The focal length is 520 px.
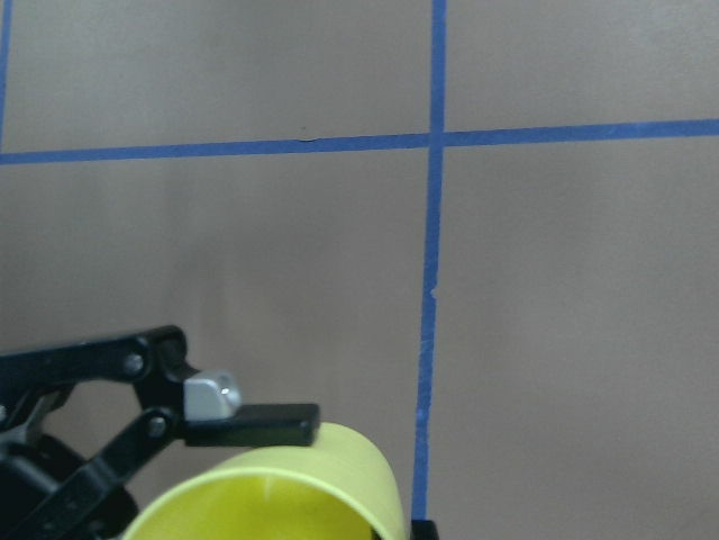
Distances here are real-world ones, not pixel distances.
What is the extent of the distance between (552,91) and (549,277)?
0.391 ft

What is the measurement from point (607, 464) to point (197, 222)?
12.86 inches

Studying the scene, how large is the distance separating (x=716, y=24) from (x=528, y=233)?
165mm

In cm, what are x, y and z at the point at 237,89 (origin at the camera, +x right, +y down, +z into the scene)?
(-9.3, -13.6, 39.4)

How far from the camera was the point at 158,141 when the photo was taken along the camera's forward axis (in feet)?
1.351

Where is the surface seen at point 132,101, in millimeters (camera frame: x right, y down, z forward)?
(-185, -135, 421)

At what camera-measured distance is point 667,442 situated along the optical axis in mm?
306

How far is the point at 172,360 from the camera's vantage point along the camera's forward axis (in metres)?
0.184

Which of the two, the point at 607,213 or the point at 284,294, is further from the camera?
the point at 284,294

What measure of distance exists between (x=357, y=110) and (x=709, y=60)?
8.63 inches

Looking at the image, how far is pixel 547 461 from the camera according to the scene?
0.323 m

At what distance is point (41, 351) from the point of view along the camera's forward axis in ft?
0.589

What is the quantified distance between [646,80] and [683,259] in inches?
4.40

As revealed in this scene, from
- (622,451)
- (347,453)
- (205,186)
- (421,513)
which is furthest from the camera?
(205,186)

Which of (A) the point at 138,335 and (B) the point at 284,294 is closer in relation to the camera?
(A) the point at 138,335

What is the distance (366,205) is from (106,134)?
23.3 cm

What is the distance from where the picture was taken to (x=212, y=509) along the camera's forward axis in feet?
0.599

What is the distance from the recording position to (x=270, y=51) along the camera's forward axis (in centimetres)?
38.8

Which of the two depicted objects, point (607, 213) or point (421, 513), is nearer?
point (607, 213)

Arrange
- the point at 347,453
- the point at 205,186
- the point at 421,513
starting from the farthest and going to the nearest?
the point at 205,186, the point at 421,513, the point at 347,453

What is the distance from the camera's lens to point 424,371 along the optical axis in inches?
13.63

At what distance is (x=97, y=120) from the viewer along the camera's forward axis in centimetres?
42.9

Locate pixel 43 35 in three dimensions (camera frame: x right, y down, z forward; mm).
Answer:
(-276, -203, 450)
